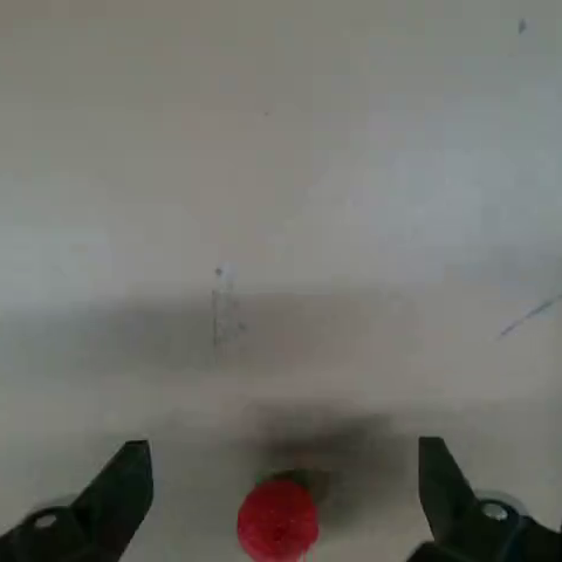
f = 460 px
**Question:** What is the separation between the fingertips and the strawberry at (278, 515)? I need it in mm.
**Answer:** 33 mm.

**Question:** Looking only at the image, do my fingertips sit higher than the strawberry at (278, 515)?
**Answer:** Yes.

